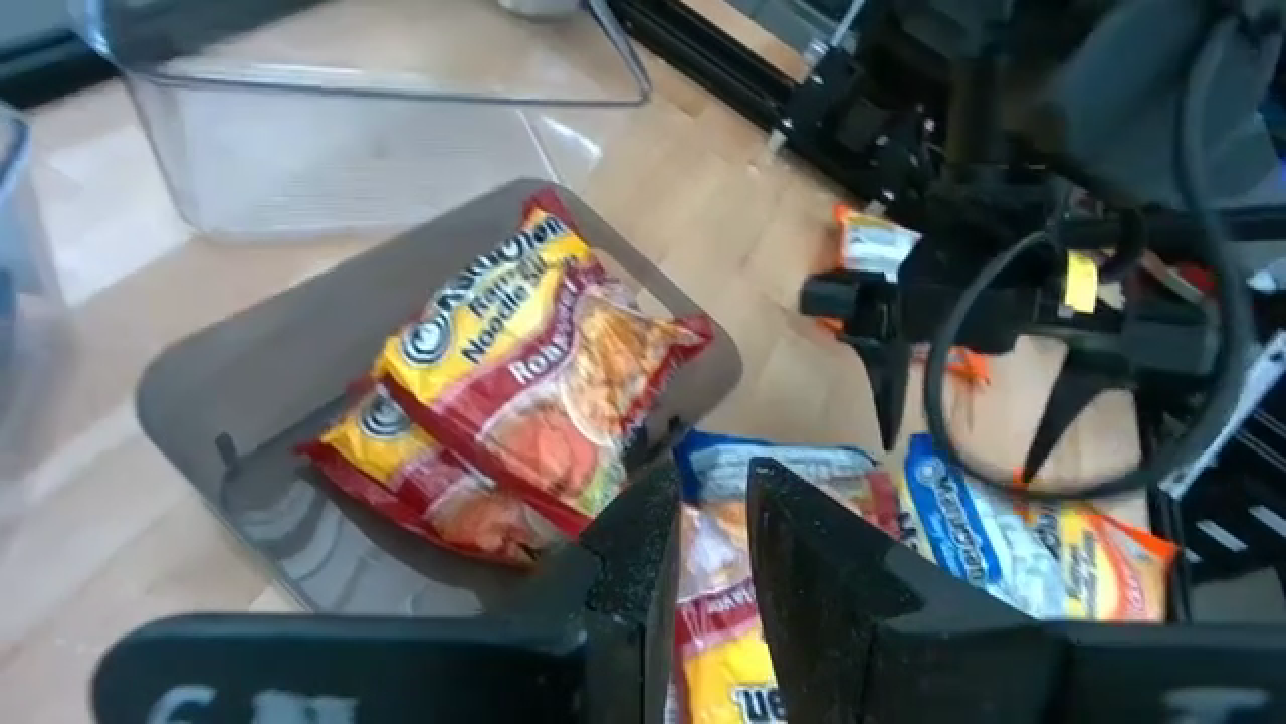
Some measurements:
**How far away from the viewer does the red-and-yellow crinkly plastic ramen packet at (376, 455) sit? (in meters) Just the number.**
0.258

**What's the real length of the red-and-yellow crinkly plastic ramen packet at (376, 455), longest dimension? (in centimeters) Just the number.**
9.6

